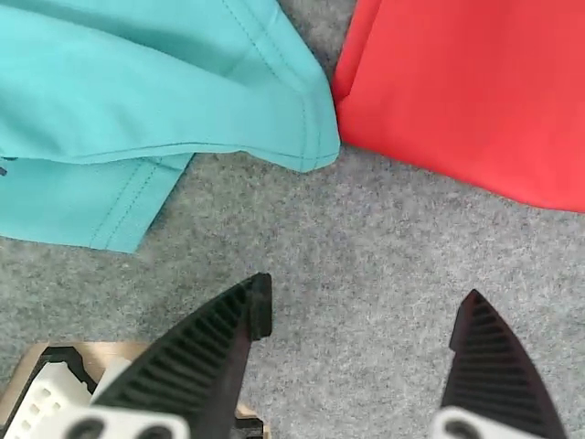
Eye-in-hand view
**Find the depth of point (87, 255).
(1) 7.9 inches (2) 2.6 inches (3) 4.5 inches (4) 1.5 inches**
(1)

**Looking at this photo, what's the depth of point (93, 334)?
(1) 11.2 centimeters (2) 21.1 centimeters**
(2)

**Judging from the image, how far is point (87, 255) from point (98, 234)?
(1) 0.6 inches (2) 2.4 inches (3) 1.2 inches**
(1)

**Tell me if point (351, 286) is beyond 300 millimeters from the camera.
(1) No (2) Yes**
(1)

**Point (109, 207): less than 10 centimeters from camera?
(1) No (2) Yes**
(1)

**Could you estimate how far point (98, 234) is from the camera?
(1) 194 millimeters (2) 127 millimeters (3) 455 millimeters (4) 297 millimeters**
(1)

